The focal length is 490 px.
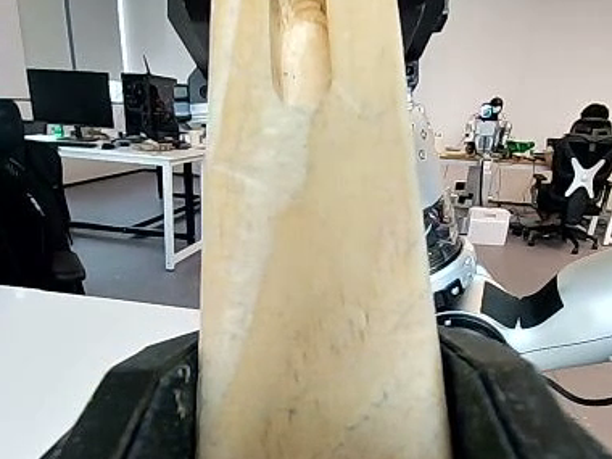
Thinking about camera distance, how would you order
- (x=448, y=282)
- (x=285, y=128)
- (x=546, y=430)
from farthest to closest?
(x=448, y=282), (x=285, y=128), (x=546, y=430)

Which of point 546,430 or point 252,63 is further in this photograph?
point 252,63

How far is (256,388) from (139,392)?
0.052 feet

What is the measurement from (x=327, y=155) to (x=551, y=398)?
0.162 feet

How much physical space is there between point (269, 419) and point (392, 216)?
3.6cm

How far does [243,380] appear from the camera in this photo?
0.068 meters

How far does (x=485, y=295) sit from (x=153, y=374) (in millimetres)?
313

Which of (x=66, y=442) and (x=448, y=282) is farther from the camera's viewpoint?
(x=448, y=282)

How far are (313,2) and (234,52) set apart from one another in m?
0.017

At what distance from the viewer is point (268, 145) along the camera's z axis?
8.4 cm

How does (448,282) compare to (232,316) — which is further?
(448,282)

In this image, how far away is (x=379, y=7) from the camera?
0.311 ft

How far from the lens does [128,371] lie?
6.7 centimetres

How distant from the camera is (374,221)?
78 mm

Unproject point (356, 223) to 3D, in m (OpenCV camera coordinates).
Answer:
(0.008, -0.001, 0.078)

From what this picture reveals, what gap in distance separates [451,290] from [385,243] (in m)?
0.277

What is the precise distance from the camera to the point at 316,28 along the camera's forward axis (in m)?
0.093

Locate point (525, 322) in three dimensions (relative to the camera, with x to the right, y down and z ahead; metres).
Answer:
(0.152, 0.064, 0.331)

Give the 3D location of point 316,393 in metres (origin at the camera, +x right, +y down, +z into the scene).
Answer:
(0.002, 0.023, 0.067)

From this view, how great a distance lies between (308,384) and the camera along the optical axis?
0.067 m

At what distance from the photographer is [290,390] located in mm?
67

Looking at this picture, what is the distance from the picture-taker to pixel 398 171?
0.082 m

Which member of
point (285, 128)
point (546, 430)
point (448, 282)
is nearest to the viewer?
point (546, 430)
